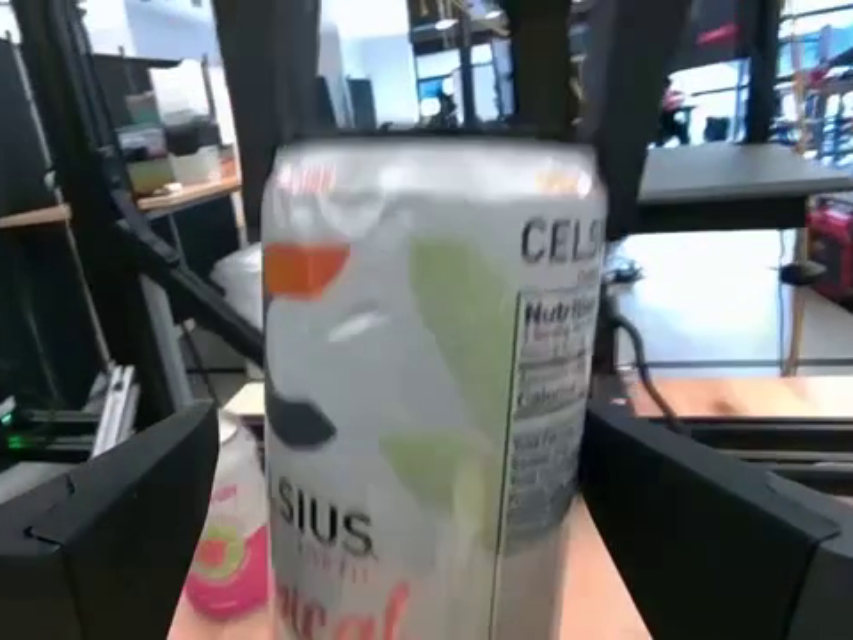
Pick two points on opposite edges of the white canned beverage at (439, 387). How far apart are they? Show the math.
True span ≈ 5.0 cm
Edges: (265, 387), (589, 387)
Apparent span = 589 − 265 = 324 px
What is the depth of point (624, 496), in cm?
8.9
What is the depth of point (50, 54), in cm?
43.5
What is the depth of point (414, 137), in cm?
7.8
